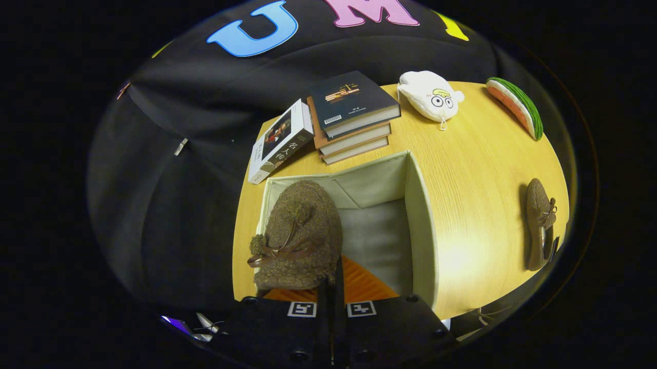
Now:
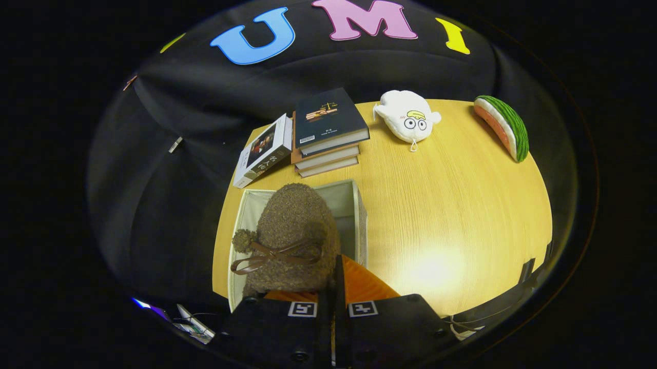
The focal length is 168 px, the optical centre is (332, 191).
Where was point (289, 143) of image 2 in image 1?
[310, 127]
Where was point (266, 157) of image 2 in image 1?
[284, 145]
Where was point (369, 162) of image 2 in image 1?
[400, 143]
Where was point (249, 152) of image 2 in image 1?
[263, 143]
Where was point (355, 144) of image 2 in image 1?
[386, 122]
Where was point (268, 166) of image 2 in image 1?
[288, 155]
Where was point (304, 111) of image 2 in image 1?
[322, 94]
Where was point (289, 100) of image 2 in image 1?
[299, 88]
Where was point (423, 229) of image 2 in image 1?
[468, 211]
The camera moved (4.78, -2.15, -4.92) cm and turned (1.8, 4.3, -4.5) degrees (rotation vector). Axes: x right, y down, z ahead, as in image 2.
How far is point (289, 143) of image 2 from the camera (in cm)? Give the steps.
In image 1: (310, 127)
Lens distortion: too large to triangulate
Depth: about 41.9 cm
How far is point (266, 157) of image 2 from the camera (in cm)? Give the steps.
In image 1: (284, 145)
Lens distortion: too large to triangulate
Depth: about 43.0 cm
